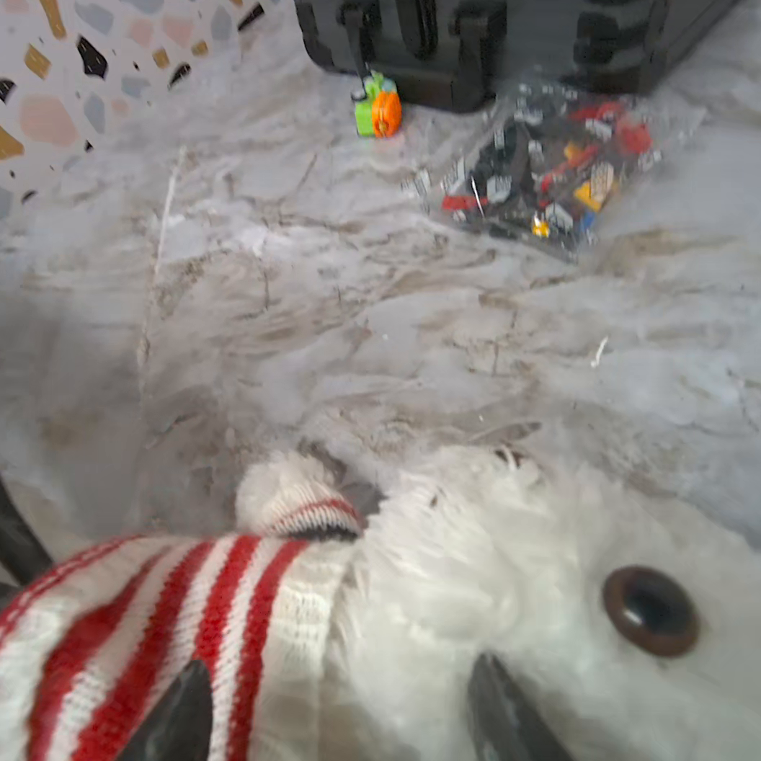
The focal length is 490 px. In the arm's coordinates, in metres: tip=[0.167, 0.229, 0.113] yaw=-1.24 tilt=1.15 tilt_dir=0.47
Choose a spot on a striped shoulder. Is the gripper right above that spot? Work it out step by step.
Striped shoulder: pixel (147, 616)
Going straight down, the gripper lands at: (348, 692)
Offset right in the image ≈ -0.049 m
Offset up in the image ≈ 0.018 m
Image right, in the arm's axes = (cos(yaw), sin(yaw)) = (cos(-1.24), sin(-1.24)) = (0.325, -0.946)
Image up, in the arm's axes = (-sin(yaw), cos(yaw)) = (0.946, 0.325)
Move = offset right * image right + offset up * image up = -0.049 * (0.325, -0.946) + 0.018 * (0.946, 0.325) = (0.001, 0.052) m
Target = tip + move = (0.167, 0.229) + (0.001, 0.052) = (0.168, 0.281) m
Distance to move = sqrt(0.001^2 + 0.052^2) = 0.052 m
Lined up (within 0.02 m)? 0.052 >= 0.02, so no
